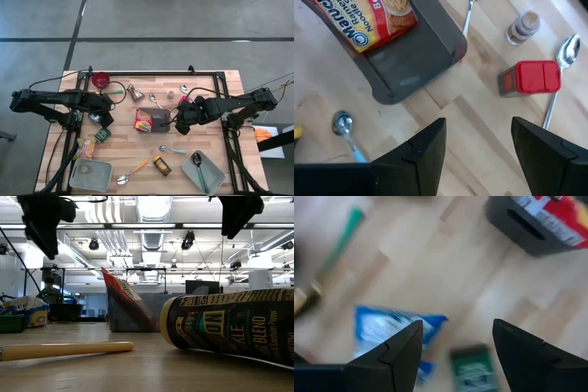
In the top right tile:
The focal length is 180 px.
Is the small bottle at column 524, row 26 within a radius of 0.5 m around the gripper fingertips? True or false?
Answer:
True.
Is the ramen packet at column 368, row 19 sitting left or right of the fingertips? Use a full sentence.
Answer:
For alignment with the ramen packet at column 368, row 19, the direction of travel is left.
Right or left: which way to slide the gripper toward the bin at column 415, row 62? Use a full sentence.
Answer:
The side of the gripper that the bin at column 415, row 62 is on is the left.
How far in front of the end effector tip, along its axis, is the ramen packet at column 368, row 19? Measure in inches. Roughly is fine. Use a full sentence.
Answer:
The ramen packet at column 368, row 19 lies ahead of the gripper tips, along the gripper axis, by 7 in.
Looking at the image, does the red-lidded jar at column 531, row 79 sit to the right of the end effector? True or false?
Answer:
True.
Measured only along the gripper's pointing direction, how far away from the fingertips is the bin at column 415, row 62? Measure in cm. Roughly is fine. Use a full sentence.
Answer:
Ignoring sideways offset, the bin at column 415, row 62 is ahead of the fingertips along the tool axis by 21 cm.
